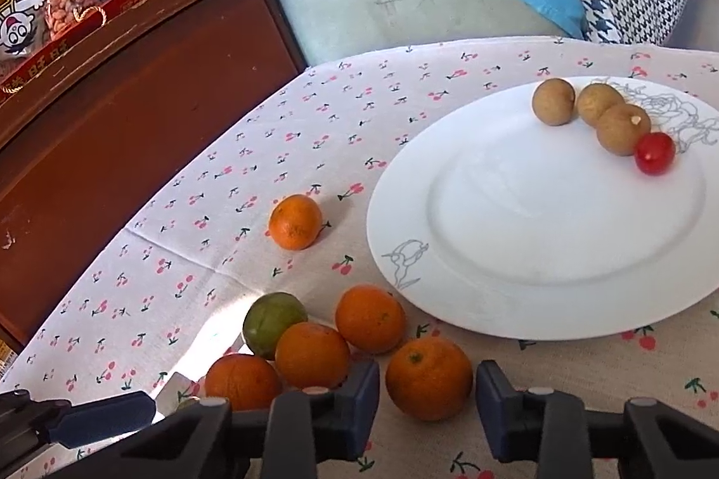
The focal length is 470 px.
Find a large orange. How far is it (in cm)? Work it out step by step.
Pixel: (430, 377)
Opposite edges: (391, 359), (467, 397)
Span in pixels = √((467 - 391)² + (397 - 359)²) = 85 px
True span ≈ 2.9 cm
Distance = focal length × true span / span in pixels = 470 × 2.9 / 85 = 16.0 cm
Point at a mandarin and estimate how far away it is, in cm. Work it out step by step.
Pixel: (296, 220)
Opposite edges: (285, 248), (306, 196)
Span in pixels = √((306 - 285)² + (248 - 196)²) = 56 px
True span ≈ 3.2 cm
Distance = focal length × true span / span in pixels = 470 × 3.2 / 56 = 26.9 cm
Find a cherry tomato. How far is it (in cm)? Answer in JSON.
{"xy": [655, 149], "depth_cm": 20.6}
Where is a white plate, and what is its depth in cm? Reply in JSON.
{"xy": [503, 223], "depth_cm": 22.5}
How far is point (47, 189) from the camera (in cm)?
31.6
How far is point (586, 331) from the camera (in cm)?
15.9
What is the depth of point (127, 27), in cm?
32.7
